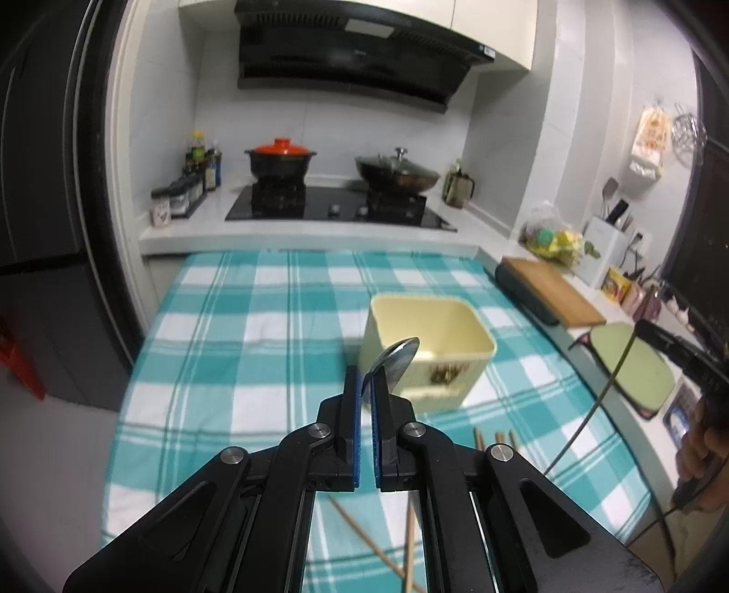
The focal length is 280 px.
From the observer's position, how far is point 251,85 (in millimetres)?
830

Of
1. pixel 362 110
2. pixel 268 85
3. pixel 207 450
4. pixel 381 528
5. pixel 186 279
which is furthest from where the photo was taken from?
pixel 362 110

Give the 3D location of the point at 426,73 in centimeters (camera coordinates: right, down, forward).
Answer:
(25.4, -89.6, 81.4)

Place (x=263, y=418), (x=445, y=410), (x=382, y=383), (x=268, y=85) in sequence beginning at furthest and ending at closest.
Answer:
(x=268, y=85)
(x=445, y=410)
(x=263, y=418)
(x=382, y=383)

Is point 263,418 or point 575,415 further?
point 575,415

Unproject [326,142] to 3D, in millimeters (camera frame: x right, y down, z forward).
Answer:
(-152, -689, 1072)

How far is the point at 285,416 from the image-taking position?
1.141 feet

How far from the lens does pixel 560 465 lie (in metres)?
0.310

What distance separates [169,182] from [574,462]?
1.287 metres

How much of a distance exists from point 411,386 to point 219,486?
30.6 cm

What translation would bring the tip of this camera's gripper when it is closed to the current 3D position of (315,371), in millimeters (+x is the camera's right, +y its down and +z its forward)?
(-72, 72, 292)

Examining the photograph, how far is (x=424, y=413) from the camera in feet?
1.249

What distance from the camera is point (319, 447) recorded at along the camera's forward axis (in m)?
0.071

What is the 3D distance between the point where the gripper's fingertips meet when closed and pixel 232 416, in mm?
290

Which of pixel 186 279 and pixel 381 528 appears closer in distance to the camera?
pixel 381 528

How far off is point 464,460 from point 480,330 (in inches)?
13.54

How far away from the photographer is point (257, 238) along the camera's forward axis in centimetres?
67.4

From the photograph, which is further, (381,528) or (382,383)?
(381,528)

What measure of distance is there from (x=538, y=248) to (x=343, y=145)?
906mm

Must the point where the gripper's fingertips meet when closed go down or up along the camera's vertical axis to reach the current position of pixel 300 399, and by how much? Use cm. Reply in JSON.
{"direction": "down", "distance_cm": 10.4}

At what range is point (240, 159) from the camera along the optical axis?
3.339ft

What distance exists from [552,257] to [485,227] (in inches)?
12.06

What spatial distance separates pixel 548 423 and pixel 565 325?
25.5 cm

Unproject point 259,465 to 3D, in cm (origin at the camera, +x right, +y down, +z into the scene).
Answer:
(-2.8, 4.5, 6.4)

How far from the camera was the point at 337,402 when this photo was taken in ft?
0.302

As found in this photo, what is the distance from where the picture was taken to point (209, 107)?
0.831 m

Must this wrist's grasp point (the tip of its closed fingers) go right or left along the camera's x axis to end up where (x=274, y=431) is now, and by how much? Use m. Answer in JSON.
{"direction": "left", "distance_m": 0.114}
